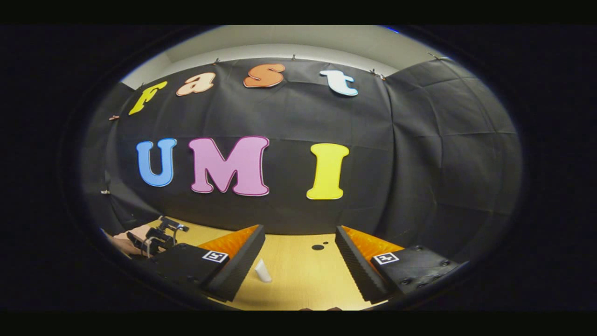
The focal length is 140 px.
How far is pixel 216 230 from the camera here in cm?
67.2

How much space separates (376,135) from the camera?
59.4cm

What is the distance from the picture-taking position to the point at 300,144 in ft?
1.849

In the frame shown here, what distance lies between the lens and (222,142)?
51.7 cm

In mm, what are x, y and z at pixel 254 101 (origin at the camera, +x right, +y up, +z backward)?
(-192, 384, -494)

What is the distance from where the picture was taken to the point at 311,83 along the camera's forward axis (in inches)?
19.62

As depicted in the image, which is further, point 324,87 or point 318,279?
point 324,87

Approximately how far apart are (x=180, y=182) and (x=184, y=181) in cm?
3.8

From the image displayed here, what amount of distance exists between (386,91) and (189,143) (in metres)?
1.130

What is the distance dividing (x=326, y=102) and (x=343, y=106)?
0.081 metres

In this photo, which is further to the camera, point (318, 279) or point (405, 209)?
point (405, 209)

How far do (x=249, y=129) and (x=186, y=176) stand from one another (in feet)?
1.369

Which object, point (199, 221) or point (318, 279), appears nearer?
point (318, 279)

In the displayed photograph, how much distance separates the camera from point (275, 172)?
57.8 centimetres

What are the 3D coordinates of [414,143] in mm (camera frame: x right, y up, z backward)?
(624, 217, -526)

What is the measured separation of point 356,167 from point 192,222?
967 mm

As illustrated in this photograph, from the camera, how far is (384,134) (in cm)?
59.8

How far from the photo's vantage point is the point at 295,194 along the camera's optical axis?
0.616 meters

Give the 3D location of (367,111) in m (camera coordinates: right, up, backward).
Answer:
(0.344, 0.383, -0.560)

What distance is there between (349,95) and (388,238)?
92.3 centimetres

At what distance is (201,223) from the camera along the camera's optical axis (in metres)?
0.607
